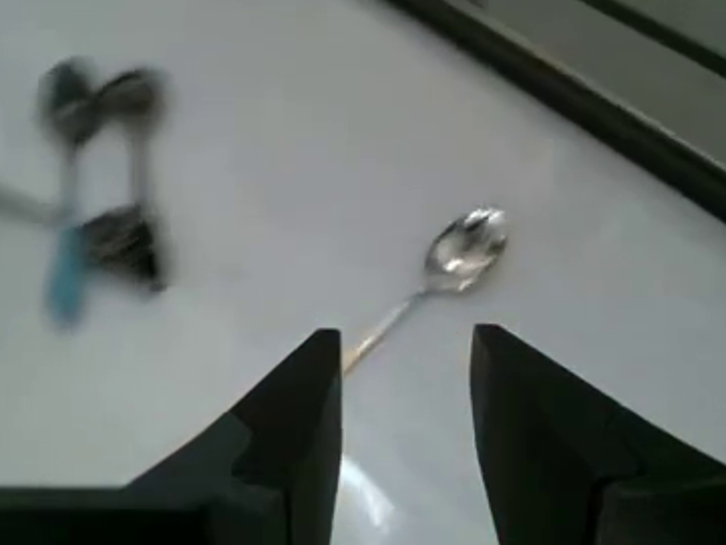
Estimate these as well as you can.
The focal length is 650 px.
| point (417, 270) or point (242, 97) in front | point (417, 270) |
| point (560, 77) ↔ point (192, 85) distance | 24.8 cm |
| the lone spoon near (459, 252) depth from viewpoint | 37.5 cm |
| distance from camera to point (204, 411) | 31.9 cm |
